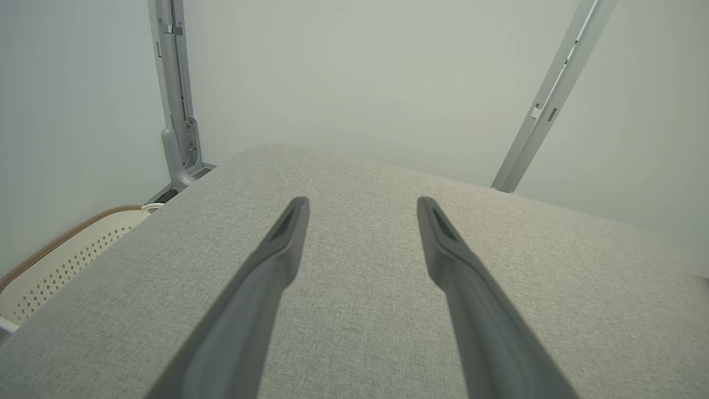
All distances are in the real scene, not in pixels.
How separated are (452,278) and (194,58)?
3.060 ft

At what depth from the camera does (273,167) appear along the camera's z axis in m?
0.44

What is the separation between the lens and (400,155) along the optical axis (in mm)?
810

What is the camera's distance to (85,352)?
18.5 cm

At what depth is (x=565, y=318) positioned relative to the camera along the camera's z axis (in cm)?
26.8

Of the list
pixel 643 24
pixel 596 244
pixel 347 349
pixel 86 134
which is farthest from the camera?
pixel 643 24

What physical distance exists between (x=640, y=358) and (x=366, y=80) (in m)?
0.71

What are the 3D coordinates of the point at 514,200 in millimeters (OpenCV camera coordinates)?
(294, 18, 492)

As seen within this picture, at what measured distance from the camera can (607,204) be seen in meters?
0.78

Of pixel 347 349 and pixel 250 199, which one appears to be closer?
pixel 347 349

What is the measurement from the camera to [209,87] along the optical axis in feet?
2.62

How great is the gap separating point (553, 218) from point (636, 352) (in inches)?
9.46

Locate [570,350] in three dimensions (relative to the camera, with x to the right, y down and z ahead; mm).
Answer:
(201, 149, 240)

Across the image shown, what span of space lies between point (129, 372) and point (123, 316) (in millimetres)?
48

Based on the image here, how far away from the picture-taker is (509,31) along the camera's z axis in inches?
24.22

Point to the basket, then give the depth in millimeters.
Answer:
(61, 261), 457 millimeters

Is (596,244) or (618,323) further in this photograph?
(596,244)

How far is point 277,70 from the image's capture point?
0.74m
